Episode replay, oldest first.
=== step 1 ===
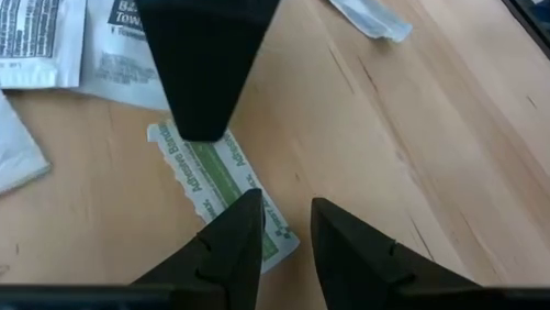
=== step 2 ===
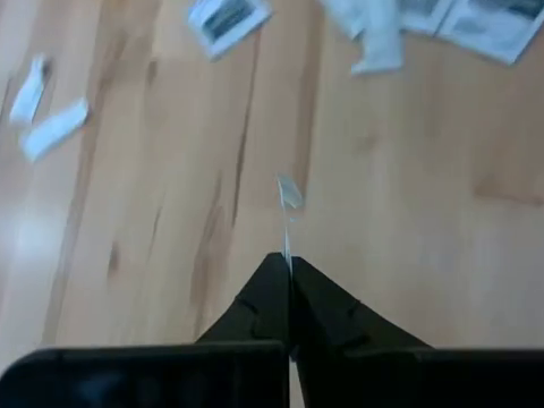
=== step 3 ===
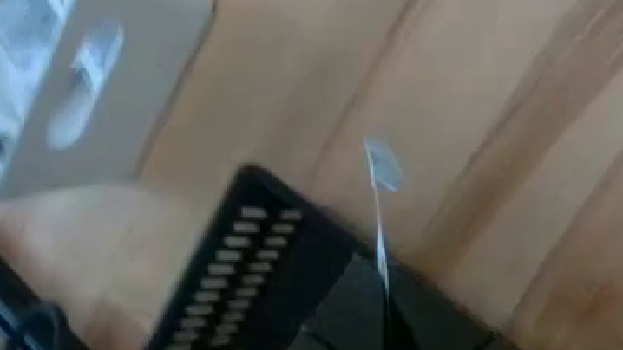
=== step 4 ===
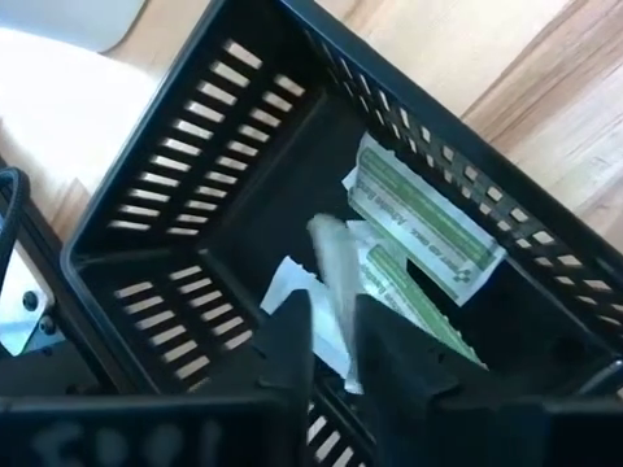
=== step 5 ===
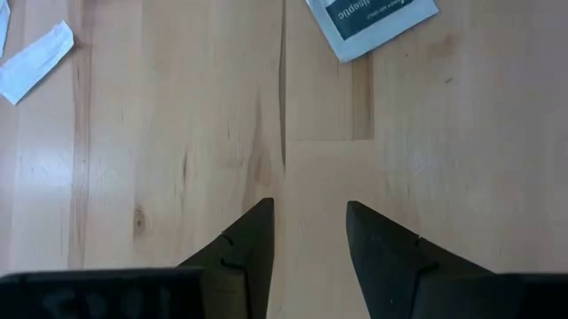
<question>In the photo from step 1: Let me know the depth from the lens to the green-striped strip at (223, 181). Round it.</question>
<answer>The depth is 0.11 meters.</answer>
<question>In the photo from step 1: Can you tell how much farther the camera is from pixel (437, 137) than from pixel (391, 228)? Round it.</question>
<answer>Something like 0.03 meters.</answer>
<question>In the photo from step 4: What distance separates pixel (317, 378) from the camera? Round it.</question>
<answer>It's 0.15 meters away.</answer>
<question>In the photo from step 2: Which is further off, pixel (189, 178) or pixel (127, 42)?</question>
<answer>It would be pixel (127, 42).</answer>
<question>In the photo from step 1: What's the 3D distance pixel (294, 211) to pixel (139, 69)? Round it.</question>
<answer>Looks like 0.07 meters.</answer>
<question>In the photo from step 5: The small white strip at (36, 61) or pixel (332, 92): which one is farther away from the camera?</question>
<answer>Looks like the small white strip at (36, 61).</answer>
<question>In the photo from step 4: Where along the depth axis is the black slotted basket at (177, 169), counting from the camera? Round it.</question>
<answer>Depth: 0.14 meters.</answer>
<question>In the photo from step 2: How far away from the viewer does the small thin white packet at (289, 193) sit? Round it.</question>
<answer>Looks like 0.22 meters.</answer>
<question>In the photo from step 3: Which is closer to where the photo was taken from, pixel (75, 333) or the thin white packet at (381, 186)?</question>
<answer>The thin white packet at (381, 186) is closer to the camera.</answer>
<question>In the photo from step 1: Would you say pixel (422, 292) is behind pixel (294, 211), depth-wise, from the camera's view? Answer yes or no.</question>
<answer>No.</answer>
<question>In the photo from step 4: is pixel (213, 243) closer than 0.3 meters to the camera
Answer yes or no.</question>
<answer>Yes.</answer>
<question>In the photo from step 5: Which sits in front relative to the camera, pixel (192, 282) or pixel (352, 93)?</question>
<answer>It's pixel (192, 282).</answer>
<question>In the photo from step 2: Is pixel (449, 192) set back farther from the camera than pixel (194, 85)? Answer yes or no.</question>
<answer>No.</answer>
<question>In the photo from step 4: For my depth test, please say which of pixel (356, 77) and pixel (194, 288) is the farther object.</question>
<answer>Pixel (194, 288) is further.</answer>
